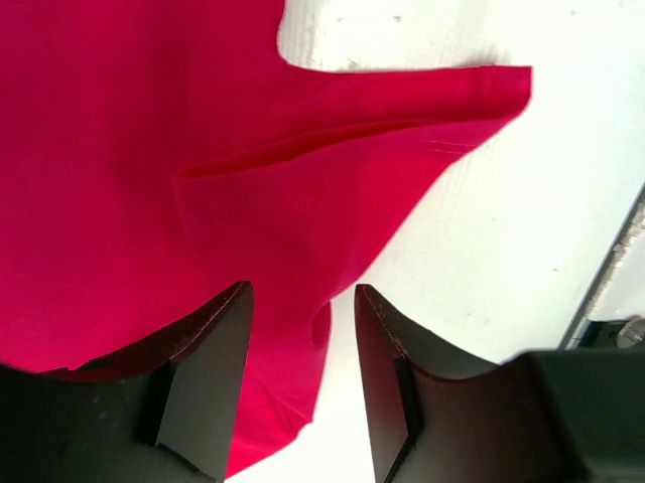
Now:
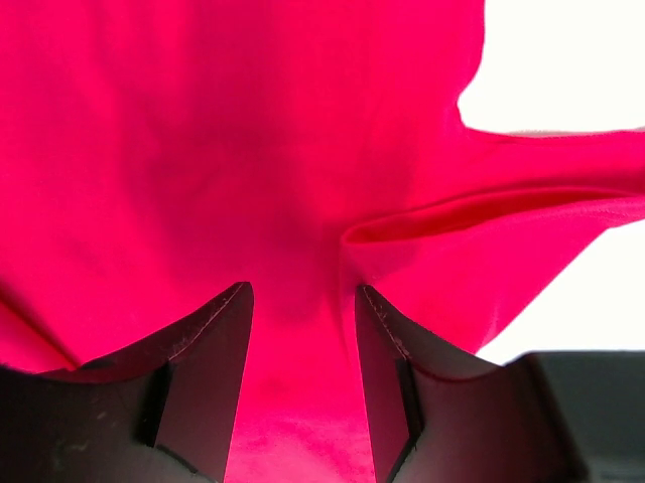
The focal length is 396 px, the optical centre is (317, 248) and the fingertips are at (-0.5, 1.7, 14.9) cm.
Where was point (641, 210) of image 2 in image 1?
[477, 138]
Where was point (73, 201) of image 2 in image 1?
out of view
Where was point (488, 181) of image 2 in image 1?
[321, 119]
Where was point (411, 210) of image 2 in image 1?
[243, 150]
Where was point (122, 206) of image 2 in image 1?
out of view
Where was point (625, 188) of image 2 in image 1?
[458, 119]
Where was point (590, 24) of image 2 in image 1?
out of view
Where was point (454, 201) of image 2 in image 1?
[288, 140]
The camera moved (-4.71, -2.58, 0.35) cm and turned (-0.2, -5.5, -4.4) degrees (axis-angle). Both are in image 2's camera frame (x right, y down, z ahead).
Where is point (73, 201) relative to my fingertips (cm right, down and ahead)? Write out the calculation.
In image 1: out of view, so can't triangulate
Estimated depth: about 13.6 cm
Right of the camera = (x - centre x) * depth / focal length = (73 - 317) * 13.6 / 396 = -8.4 cm
Down from the camera = (y - centre y) * depth / focal length = (201 - 248) * 13.6 / 396 = -1.6 cm
Offset = (right, down, depth) - fingertips = (-8.4, -1.6, 13.6) - (-0.5, 1.7, 14.9) = (-7.9, -3.3, -1.3) cm
Between the fingers? no
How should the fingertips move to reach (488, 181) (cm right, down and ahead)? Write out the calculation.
In image 1: (321, 119)
Lens distortion: small
Without the rotation = (321, 119) rotated by (0.2, 5.5, 4.4) degrees = (369, 119)
Parallax in x = 369 - 488 = -119 px
Pixels from centre = 369 - 317 = 52 px
Depth = (focal length * move right - pixels from centre * move ahead) / parallax = (396 * (-4.71) - 52 * 0.35) / (-119) = (-1865.16 - 18.2) / (-119) = -1883.36 / (-119) = 15.8 cm
Right of the camera = (x - centre x) * depth / focal length = (488 - 317) * 15.8 / 396 = 6.8 cm
Down from the camera = (y - centre y) * depth / focal length = (181 - 248) * 15.8 / 396 = -2.7 cm
Offset = (right, down, depth) - fingertips = (6.8, -2.7, 15.8) - (-0.5, 1.7, 14.9) = (7.3, -4.4, 0.9) cm
Between the fingers? no
